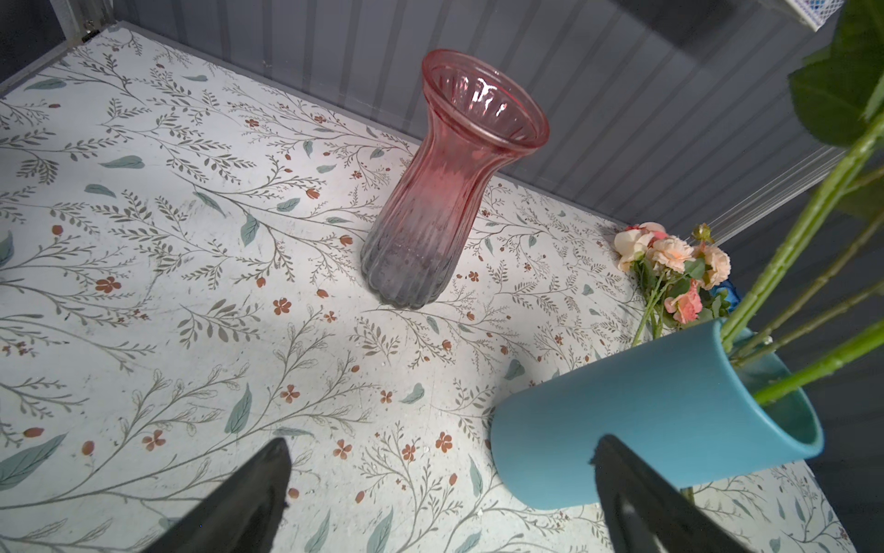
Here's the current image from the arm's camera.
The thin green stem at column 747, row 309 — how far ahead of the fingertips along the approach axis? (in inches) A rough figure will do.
Something like 3 inches.
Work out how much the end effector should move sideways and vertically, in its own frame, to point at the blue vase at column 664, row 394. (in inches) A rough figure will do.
To line the gripper up with the blue vase at column 664, row 394 in its own frame, it should move 5 inches to the right and 2 inches down.
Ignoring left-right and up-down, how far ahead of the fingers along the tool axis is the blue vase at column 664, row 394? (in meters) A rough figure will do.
0.06 meters more.
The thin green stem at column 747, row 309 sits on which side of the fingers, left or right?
The thin green stem at column 747, row 309? right.
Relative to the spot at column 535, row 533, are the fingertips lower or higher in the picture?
In the picture, the fingertips appear higher than the spot at column 535, row 533.
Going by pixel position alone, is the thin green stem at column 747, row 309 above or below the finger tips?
The thin green stem at column 747, row 309 appears above the finger tips in the image.
